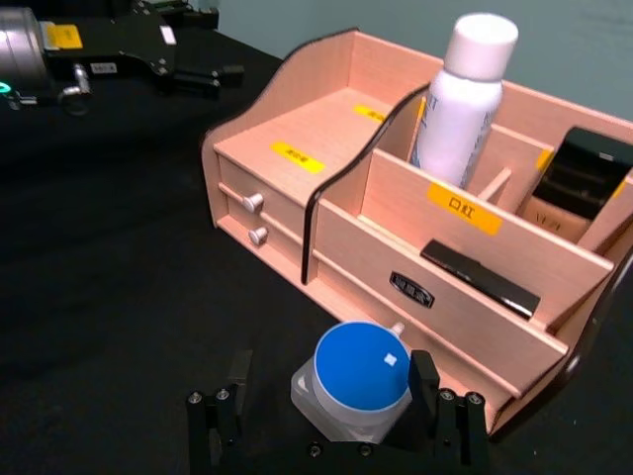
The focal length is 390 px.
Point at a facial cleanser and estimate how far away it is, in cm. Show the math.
Pixel: (464, 99)
Opposite edges: (432, 83), (497, 108)
Span in the image = sqrt((497 - 432)^2 + (108 - 83)^2) = 70 px
True span: about 4.1 cm
Distance = focal length * true span / span in the image = 390 * 4.1 / 70 = 22.8 cm
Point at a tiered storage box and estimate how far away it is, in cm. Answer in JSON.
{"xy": [298, 130], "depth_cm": 33.2}
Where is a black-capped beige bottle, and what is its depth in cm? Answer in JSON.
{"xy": [579, 178], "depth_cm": 22.2}
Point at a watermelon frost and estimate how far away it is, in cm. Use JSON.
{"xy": [361, 367], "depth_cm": 21.3}
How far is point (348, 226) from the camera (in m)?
0.245
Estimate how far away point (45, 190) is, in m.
0.381
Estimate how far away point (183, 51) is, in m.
0.655
